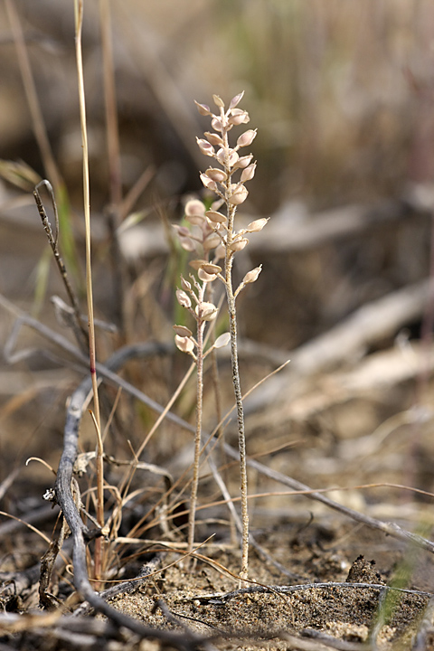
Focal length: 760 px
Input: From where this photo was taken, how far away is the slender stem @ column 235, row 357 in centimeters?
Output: 14.2 cm
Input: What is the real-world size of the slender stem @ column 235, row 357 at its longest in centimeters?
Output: 8.7 cm
